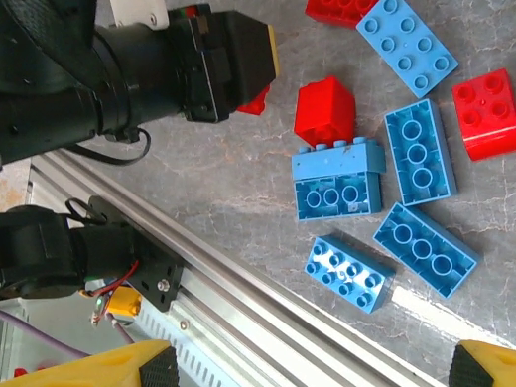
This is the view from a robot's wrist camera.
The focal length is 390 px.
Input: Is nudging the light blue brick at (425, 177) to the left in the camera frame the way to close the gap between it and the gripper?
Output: yes
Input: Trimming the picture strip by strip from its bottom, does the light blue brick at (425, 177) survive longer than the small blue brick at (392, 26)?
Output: no
